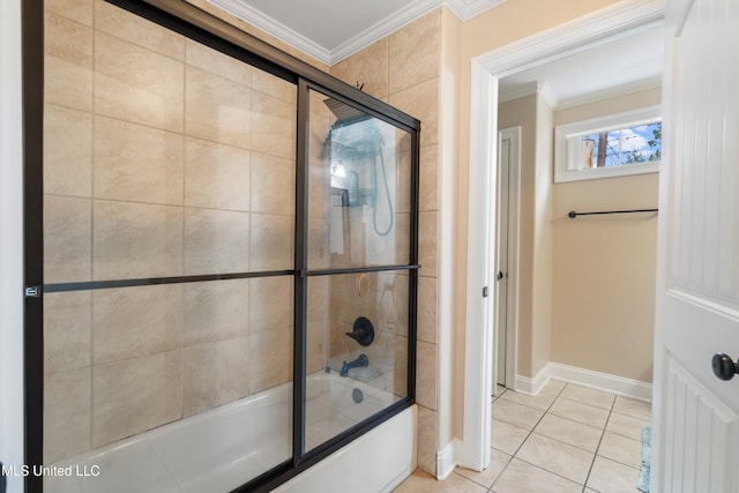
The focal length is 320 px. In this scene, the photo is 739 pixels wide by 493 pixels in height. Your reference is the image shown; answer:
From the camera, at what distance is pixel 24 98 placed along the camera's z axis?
69 cm

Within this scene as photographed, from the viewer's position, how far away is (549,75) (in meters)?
2.30

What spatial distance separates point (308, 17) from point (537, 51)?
1.24 metres

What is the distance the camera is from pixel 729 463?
0.64 meters

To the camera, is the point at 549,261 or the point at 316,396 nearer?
the point at 316,396

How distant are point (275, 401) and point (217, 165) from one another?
4.33 feet

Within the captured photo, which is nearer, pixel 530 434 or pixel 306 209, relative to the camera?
pixel 306 209

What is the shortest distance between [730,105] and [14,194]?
1.54 m

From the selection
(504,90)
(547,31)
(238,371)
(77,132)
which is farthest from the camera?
(504,90)

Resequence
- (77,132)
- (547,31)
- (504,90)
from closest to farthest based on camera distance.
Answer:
(77,132), (547,31), (504,90)

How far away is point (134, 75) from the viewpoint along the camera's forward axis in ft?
4.49

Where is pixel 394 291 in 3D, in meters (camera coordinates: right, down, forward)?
(0.14, 0.25, 1.72)

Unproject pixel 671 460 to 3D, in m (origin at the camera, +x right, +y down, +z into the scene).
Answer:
(0.88, 0.62, 0.92)

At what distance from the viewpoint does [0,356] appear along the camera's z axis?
2.22 ft

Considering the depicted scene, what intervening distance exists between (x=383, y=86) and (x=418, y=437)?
1.96 metres

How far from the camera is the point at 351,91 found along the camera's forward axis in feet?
4.51

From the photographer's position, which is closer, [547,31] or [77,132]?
[77,132]

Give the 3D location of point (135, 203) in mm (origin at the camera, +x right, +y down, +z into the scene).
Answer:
(-1048, -192, 1413)

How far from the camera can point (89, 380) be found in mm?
1326

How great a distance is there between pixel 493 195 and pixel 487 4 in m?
0.96

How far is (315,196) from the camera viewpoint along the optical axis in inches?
55.3

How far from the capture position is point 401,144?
1.67 metres

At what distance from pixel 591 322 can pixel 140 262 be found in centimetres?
315
